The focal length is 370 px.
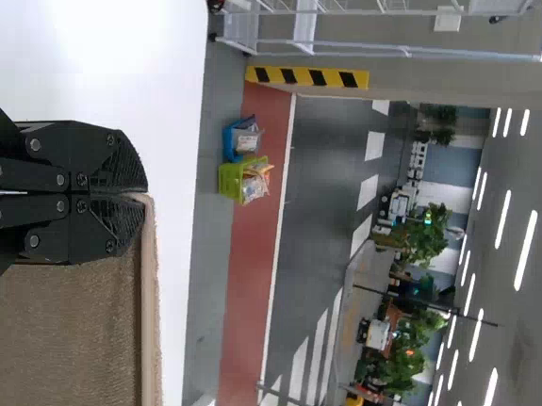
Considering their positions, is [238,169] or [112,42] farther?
[238,169]

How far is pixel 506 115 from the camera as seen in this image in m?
9.604

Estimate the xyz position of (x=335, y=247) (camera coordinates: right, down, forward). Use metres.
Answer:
(0.980, 0.674, 5.697)

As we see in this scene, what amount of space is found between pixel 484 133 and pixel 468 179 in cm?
173.5

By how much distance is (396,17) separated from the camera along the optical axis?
6.444ft

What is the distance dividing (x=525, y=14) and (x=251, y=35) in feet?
4.672

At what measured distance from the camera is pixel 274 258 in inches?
137.49

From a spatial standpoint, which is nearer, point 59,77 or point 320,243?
point 59,77

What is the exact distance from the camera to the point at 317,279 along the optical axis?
16.657 feet

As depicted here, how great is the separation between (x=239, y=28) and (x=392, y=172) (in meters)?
9.094

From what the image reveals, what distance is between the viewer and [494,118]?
11.671 metres

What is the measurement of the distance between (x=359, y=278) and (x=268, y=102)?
18.666ft

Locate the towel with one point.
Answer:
(64, 335)

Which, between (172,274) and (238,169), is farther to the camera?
(238,169)

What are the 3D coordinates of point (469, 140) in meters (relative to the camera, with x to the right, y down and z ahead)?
(7.240, -2.273, 13.325)

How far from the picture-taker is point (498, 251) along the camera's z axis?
25.032 ft

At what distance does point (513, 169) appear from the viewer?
7.660 meters

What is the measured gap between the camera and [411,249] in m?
8.886
